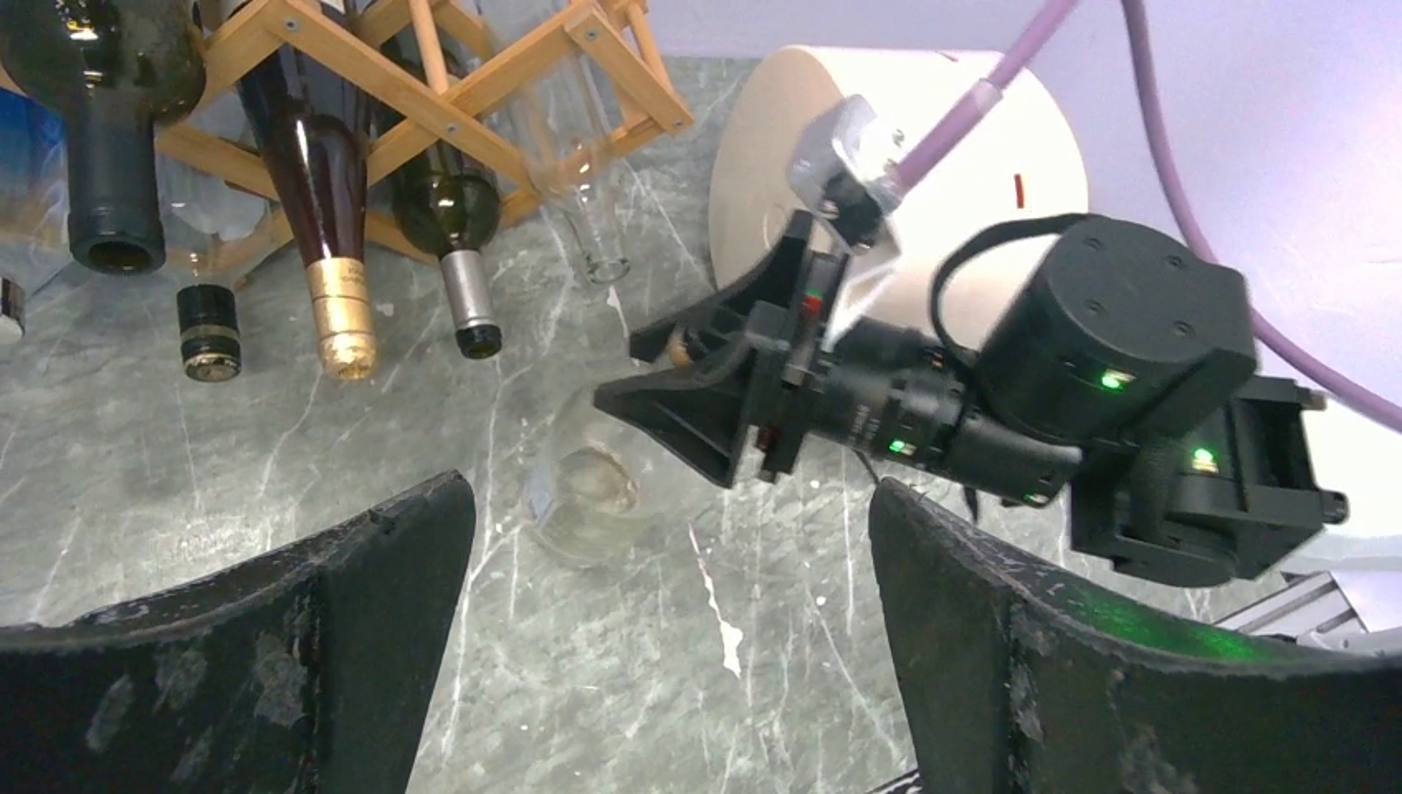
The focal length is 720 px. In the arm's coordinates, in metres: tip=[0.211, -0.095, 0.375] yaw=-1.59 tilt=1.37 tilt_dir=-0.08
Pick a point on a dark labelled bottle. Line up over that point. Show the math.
Dark labelled bottle: at (100, 57)
Spot straight below the gripper: (509, 673)
Gap right in the picture ≈ -0.214 m
Gap up in the picture ≈ 0.204 m
Picture right, in the arm's axes = (cos(yaw), sin(yaw)) = (cos(-1.59), sin(-1.59)) = (-0.019, -1.000)
Picture up, in the arm's axes = (-sin(yaw), cos(yaw)) = (1.000, -0.019)
Move = gap right × picture right + gap up × picture up = -0.214 × (-0.019, -1.000) + 0.204 × (1.000, -0.019) = (0.208, 0.210) m
Goal = tip + move = (0.211, -0.095) + (0.208, 0.210) = (0.419, 0.115) m
Length of the move = √(0.208² + 0.210²) = 0.296 m
Lined up before the move (within 0.02 m)? 0.296 ≥ 0.02, so no
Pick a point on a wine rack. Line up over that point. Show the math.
Wine rack: at (445, 106)
Spot straight below the gripper: (509, 673)
Gap right in the picture ≈ -0.092 m
Gap up in the picture ≈ 0.292 m
Picture right, in the arm's axes = (cos(yaw), sin(yaw)) = (cos(-1.59), sin(-1.59)) = (-0.019, -1.000)
Picture up, in the arm's axes = (-sin(yaw), cos(yaw)) = (1.000, -0.019)
Move = gap right × picture right + gap up × picture up = -0.092 × (-0.019, -1.000) + 0.292 × (1.000, -0.019) = (0.294, 0.086) m
Goal = tip + move = (0.211, -0.095) + (0.294, 0.086) = (0.505, -0.009) m
Length of the move = √(0.294² + 0.086²) = 0.306 m
Lined up before the move (within 0.02 m)? 0.306 ≥ 0.02, so no
